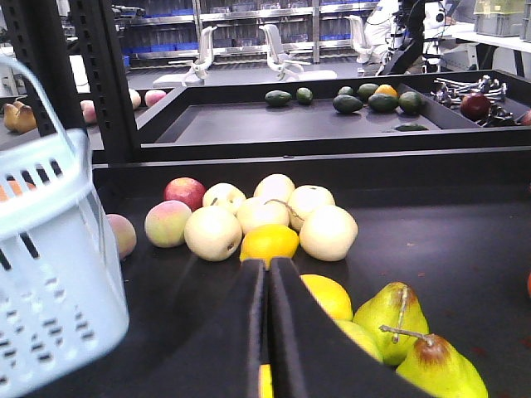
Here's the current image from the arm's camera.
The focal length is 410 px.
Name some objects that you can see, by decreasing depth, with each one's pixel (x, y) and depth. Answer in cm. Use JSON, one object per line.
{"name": "green avocado", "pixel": [304, 96], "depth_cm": 149.2}
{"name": "green avocado", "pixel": [273, 98], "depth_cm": 148.0}
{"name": "yellow lemon", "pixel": [383, 89], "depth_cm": 138.0}
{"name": "brown pear", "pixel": [26, 122], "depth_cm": 136.6}
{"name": "green avocado", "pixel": [379, 103], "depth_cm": 133.4}
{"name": "green avocado", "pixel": [344, 104], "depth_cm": 133.3}
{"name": "red apple", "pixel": [475, 106], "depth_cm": 116.1}
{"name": "red apple", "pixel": [187, 190], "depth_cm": 73.3}
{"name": "pink peach", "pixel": [164, 224], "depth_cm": 64.8}
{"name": "pink peach", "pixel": [124, 230], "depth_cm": 63.4}
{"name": "yellow lemon", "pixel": [267, 241], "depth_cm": 57.2}
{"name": "yellow lemon", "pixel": [334, 300], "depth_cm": 44.9}
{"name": "green pear", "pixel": [397, 305], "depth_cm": 40.3}
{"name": "green pear", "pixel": [432, 364], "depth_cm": 33.4}
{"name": "white plastic basket", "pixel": [63, 304], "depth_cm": 33.1}

